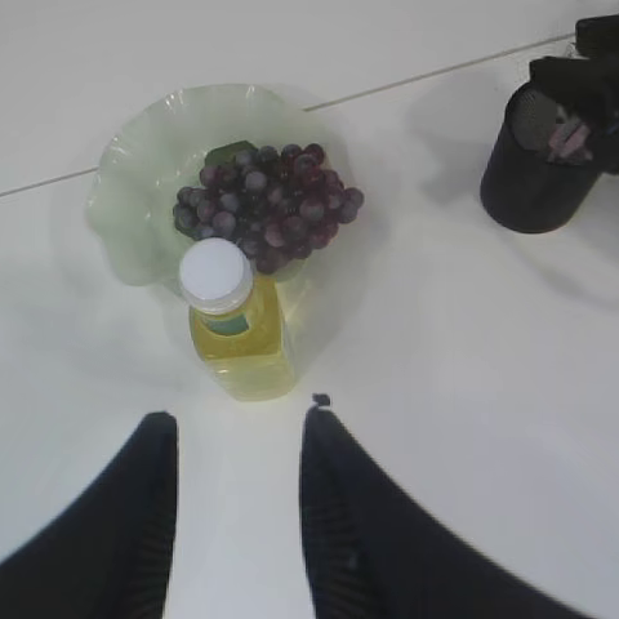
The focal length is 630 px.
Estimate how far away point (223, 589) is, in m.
0.47
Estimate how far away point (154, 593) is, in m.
0.09
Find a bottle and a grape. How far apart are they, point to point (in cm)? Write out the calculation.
Bottle: pixel (235, 315), depth ≈ 37.2 cm
Grape: pixel (255, 179), depth ≈ 51.4 cm
Difference in the image plane ≈ 10.6 cm
Depth difference = 51.4 − 37.2 = 14.2 cm
Distance = √(difference in the image plane² + depth difference²) = √(10.6² + 14.2²) = 17.7 cm
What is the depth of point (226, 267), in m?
0.35
